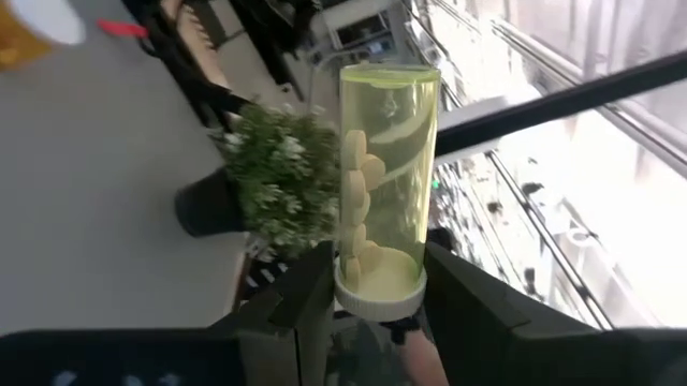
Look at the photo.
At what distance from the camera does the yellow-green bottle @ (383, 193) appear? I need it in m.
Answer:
approx. 0.081 metres
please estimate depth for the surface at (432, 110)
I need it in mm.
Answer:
approx. 77 millimetres
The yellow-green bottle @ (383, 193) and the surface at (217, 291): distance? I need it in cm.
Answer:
approx. 41.5 centimetres
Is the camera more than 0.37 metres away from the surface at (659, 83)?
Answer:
yes
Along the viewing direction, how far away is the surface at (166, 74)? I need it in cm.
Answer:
approx. 46.4 centimetres
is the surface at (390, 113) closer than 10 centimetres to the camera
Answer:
yes
